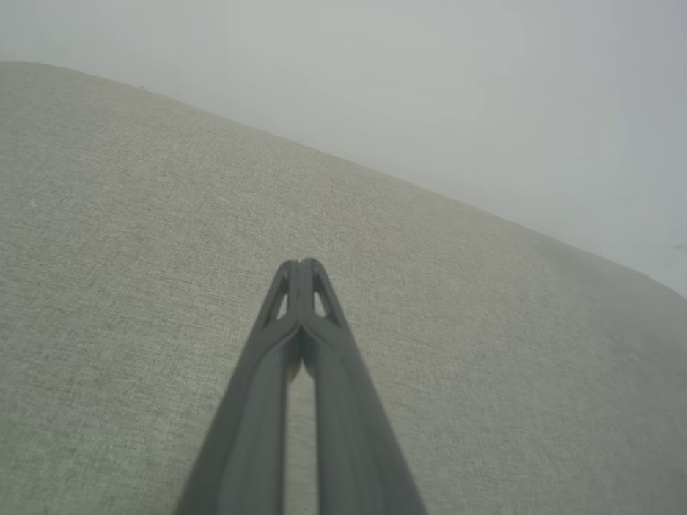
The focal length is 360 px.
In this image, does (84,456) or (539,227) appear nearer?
(84,456)

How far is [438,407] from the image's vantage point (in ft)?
0.759

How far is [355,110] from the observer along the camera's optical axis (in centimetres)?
58.6

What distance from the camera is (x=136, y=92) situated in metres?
0.399

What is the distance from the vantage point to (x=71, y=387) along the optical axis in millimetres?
156

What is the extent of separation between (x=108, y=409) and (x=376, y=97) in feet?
1.817

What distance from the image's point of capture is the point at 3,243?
0.187 m

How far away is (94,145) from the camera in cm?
27.9

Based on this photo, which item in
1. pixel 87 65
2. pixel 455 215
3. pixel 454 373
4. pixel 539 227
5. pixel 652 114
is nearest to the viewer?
pixel 454 373

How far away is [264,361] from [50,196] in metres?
0.244

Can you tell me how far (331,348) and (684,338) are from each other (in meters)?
0.581

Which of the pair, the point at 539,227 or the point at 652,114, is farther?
the point at 539,227

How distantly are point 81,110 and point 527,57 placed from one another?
0.594 m

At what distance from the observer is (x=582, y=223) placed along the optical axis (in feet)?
2.429

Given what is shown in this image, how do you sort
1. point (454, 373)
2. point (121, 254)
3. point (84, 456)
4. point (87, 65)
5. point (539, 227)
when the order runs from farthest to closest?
1. point (539, 227)
2. point (87, 65)
3. point (454, 373)
4. point (121, 254)
5. point (84, 456)

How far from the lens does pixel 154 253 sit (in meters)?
0.222

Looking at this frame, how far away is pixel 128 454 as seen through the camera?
0.150 m

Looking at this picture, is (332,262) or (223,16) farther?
(223,16)

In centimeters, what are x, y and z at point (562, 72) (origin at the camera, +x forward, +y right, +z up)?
(55.4, 33.8, 28.5)

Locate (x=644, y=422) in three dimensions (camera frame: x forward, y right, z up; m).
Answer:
(0.301, 0.245, -0.135)

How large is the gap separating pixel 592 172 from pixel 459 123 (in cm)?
27.8

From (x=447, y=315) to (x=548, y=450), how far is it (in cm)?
10.8

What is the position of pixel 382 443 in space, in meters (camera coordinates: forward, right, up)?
(0.057, 0.006, -0.029)
